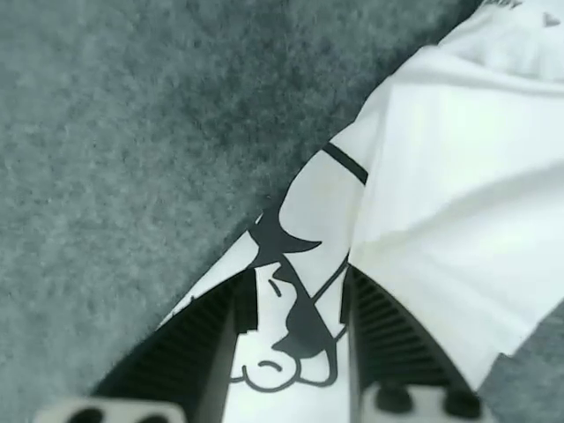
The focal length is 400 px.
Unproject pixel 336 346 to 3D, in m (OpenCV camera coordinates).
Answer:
(0.026, 0.063, 0.186)

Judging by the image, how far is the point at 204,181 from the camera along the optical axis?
190mm

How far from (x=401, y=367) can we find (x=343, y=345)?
104 millimetres

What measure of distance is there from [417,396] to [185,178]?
146mm

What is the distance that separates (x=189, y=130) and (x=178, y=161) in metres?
0.016

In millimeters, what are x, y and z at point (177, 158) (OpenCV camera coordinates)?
(-49, -26, 190)

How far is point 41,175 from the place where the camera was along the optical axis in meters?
0.202

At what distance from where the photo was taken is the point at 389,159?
0.155m

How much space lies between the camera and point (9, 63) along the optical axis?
197 mm

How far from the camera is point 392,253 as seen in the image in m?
0.161

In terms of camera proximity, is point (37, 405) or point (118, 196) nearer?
point (118, 196)

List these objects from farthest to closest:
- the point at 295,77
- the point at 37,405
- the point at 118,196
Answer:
the point at 37,405 > the point at 118,196 > the point at 295,77

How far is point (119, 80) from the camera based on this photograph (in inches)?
7.46

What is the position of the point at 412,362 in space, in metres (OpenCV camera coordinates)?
(0.029, 0.032, 0.086)

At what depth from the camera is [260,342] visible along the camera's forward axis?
0.191 metres

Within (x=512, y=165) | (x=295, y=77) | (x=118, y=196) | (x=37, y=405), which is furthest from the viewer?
(x=37, y=405)

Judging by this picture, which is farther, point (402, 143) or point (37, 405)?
point (37, 405)

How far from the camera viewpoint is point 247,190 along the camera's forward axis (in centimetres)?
18.8

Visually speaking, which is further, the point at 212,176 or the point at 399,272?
the point at 212,176

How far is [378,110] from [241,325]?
0.318 ft

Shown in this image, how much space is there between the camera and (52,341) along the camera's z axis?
21.4 cm

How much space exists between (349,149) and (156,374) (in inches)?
4.56

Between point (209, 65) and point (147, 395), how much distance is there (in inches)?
5.73
